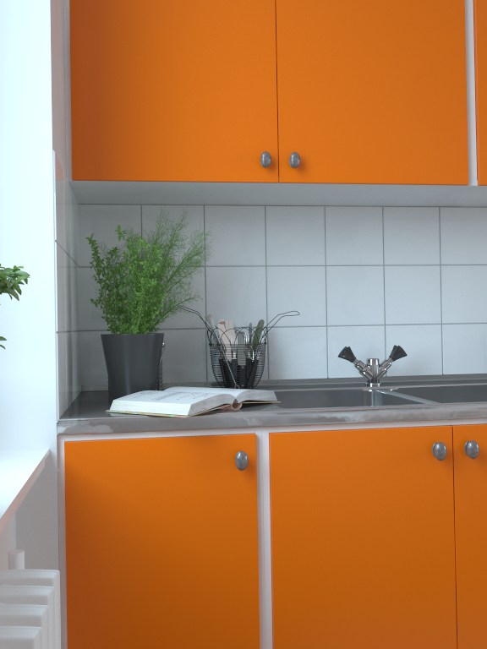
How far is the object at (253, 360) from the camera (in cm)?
214.9
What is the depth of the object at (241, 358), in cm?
218.2
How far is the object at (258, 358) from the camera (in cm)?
217.0
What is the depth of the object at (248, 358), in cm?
217.1
